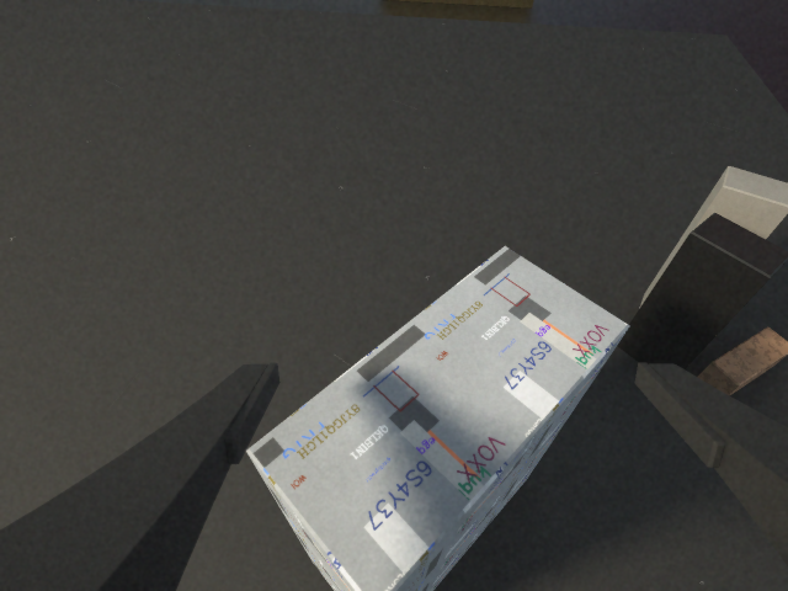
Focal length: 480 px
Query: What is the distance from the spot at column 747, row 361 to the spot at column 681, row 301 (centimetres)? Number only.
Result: 6.7
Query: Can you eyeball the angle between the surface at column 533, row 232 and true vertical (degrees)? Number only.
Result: 90
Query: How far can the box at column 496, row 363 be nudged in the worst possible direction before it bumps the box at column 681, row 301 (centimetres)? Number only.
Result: 11.1
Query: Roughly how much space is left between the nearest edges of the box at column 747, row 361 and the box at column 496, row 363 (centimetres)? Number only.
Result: 12.9
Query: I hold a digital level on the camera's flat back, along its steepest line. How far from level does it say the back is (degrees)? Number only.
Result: 39
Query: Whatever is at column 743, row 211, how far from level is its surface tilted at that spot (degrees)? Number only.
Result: 90
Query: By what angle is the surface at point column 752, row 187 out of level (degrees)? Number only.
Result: 1
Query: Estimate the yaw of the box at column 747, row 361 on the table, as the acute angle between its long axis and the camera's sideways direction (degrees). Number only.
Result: 29
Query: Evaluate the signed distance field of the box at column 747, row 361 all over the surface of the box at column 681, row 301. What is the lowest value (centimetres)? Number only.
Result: 0.7
